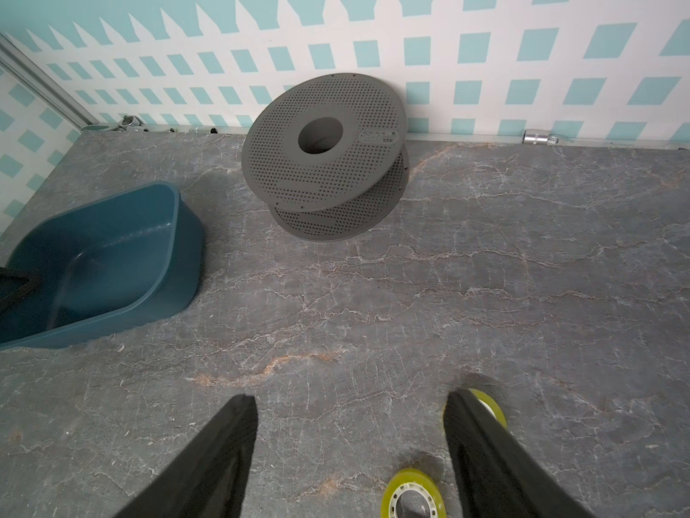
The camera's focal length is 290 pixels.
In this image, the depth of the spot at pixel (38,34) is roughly 48.1 centimetres.
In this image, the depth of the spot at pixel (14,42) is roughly 51.6 centimetres.
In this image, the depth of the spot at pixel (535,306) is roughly 26.8 centimetres.
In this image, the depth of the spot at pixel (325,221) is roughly 36.2 centimetres.
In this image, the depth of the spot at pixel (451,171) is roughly 35.0 centimetres.
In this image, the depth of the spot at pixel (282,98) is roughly 37.9 centimetres.
